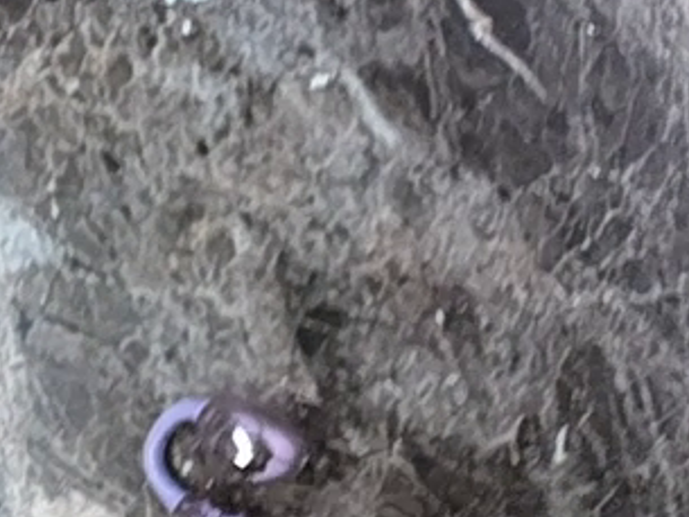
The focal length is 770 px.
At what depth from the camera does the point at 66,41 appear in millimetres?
142

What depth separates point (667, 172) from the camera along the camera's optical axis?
0.159 m

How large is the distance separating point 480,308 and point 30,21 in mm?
105

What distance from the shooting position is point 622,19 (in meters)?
0.165

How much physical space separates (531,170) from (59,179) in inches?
3.64

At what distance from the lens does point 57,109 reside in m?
0.139

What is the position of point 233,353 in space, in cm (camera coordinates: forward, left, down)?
(13.7, 2.0, 1.7)

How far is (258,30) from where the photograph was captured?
14.9 cm

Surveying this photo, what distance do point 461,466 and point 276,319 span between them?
4.4cm

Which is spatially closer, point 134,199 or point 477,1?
point 134,199

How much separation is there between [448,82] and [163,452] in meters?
0.090

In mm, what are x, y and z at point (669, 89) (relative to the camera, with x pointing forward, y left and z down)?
(163, -75, -36)

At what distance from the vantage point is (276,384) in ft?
0.450

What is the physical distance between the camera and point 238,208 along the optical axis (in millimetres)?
142

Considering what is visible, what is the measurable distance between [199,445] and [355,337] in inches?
1.34

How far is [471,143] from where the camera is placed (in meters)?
0.152

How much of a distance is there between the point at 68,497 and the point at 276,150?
7.5 centimetres

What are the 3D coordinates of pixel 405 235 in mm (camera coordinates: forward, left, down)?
(146, -11, -4)

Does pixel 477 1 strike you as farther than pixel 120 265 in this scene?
Yes

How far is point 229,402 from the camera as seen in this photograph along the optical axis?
5.29 inches
